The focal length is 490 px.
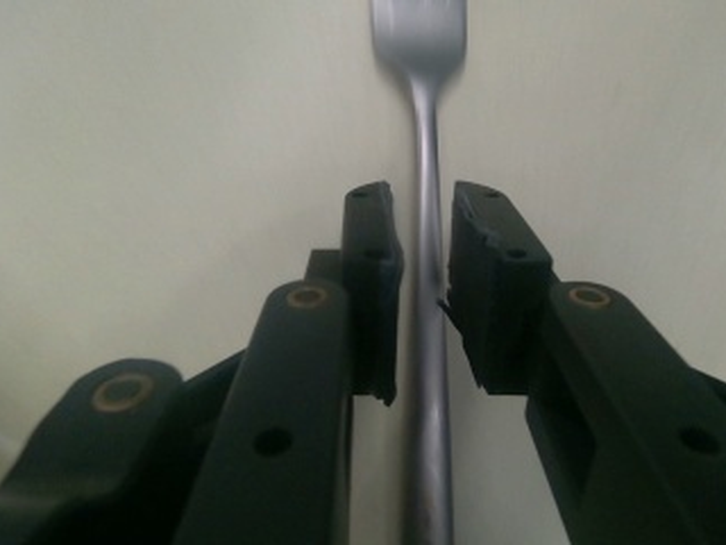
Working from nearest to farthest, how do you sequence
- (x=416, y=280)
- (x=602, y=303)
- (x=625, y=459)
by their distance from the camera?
(x=625, y=459)
(x=602, y=303)
(x=416, y=280)

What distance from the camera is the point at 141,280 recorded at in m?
0.116

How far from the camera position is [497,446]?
0.121 meters

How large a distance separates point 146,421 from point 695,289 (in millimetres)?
134

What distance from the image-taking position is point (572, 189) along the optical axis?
0.125m

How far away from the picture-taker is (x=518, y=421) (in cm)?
12.1

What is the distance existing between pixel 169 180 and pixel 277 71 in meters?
0.037

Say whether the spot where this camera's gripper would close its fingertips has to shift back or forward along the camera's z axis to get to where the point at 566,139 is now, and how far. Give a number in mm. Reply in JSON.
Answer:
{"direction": "forward", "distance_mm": 19}

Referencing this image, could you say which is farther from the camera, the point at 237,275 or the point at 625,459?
the point at 237,275

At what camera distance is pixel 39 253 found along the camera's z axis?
0.377 ft

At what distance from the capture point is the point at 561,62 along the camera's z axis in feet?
0.417

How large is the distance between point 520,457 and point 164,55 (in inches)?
5.15

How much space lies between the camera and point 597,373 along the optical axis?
61 mm

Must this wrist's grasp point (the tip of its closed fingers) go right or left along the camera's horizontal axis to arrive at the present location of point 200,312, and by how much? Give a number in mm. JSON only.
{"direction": "left", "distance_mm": 48}

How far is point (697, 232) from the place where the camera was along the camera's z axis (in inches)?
5.03

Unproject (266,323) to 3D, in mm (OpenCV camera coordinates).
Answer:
(-14, 7, 72)

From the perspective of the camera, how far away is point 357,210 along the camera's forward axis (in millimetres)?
95

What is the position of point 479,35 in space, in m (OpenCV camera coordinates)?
(0.030, -0.061, 0.126)

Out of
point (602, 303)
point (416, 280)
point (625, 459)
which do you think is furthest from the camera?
point (416, 280)

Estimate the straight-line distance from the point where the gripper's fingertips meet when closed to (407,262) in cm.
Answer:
0.5

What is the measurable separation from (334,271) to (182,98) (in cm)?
6.3

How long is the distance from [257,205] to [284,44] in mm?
40

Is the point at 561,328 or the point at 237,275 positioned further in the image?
the point at 237,275

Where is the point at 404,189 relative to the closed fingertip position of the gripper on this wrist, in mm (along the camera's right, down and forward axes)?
(0, -16, 14)

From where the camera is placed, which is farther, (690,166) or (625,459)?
(690,166)

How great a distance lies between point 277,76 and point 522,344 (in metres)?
0.086

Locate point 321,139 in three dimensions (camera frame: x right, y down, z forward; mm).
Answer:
(-10, -32, 121)
